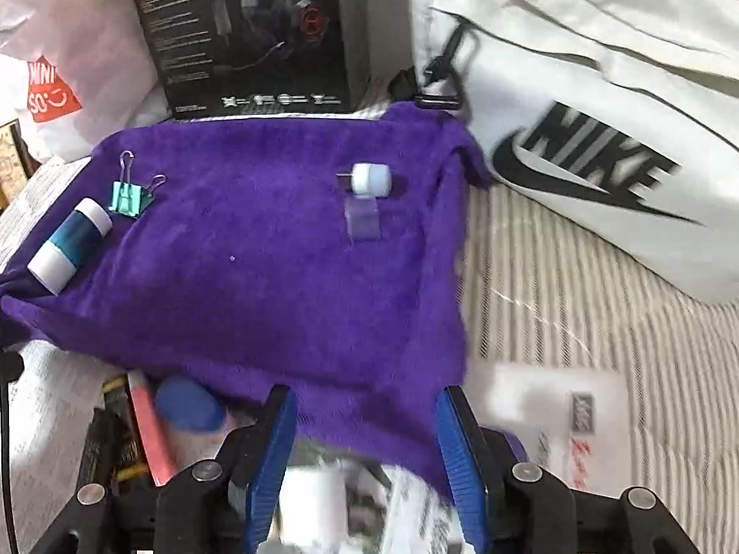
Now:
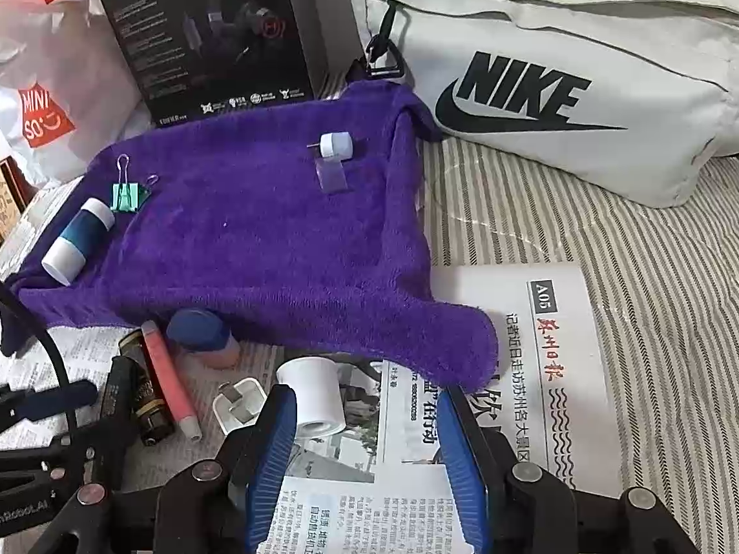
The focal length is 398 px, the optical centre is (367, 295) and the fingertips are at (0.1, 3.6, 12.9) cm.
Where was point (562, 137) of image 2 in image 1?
[630, 216]
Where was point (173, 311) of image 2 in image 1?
[164, 373]
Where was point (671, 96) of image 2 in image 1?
out of view
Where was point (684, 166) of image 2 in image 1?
out of view
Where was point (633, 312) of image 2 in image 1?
[667, 434]
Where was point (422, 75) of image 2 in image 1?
[483, 112]
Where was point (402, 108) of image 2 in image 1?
[453, 148]
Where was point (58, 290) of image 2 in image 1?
[42, 305]
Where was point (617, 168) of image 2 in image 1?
[679, 259]
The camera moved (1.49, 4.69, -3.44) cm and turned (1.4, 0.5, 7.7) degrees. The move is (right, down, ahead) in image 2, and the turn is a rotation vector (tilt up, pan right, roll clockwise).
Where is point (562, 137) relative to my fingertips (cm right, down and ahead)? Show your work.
Same point in image 1: (630, 216)
Lens distortion: too large to triangulate
Depth ≈ 23.8 cm
Right of the camera ≈ 13.6 cm
Down from the camera ≈ -11.1 cm
From the fingertips = (right, down, depth) - fingertips = (13.6, -11.1, 23.8) - (0.1, 3.6, 12.9) = (13.5, -14.7, 10.9) cm
Is that point where the fingertips would close? no
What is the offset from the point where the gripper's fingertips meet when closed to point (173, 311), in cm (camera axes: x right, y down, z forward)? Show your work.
Same point in image 1: (164, 373)
Lens distortion: too large to triangulate
Depth ≈ 20.5 cm
Right of the camera ≈ -10.9 cm
Down from the camera ≈ 0.9 cm
From the fingertips = (right, down, depth) - fingertips = (-10.9, 0.9, 20.5) - (0.1, 3.6, 12.9) = (-11.0, -2.7, 7.6) cm
Is that point where the fingertips would close? no
